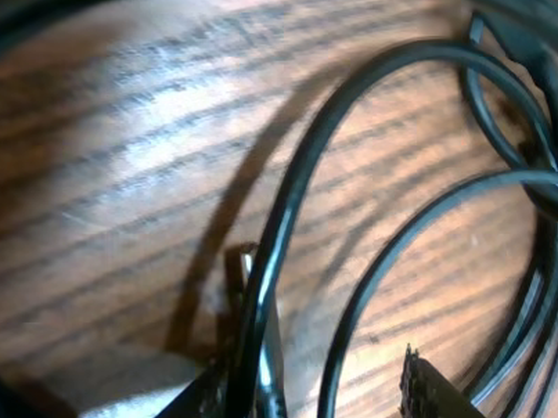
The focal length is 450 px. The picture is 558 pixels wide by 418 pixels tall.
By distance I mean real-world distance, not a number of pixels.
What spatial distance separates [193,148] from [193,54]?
16mm

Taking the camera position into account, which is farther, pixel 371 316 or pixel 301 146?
pixel 371 316

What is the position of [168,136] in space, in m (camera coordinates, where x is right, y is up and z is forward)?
(-0.019, 0.013, 0.081)

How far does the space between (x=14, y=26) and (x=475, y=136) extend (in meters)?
0.102

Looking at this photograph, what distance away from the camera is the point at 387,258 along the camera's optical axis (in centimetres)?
11.2

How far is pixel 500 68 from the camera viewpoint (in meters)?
0.106

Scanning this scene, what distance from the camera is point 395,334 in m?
0.124

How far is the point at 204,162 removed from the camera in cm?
8.6

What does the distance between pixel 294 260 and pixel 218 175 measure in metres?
0.027

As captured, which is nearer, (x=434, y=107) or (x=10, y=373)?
(x=10, y=373)

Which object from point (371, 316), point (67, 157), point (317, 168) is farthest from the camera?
point (371, 316)

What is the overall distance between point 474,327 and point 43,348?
122 millimetres

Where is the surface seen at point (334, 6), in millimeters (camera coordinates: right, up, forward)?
(11, 40, 88)

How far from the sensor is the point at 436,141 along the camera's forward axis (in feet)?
0.361

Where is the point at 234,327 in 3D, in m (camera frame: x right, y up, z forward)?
(-0.009, -0.026, 0.099)

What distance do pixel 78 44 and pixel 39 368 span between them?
5.6 centimetres

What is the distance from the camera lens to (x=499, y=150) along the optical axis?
0.386 ft

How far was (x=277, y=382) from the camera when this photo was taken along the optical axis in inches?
4.03

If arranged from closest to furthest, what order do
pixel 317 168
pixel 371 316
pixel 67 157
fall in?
pixel 67 157 < pixel 317 168 < pixel 371 316

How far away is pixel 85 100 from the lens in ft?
0.244

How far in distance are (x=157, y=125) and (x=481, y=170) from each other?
8.7 centimetres

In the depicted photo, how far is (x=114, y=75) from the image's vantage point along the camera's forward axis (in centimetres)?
7.5
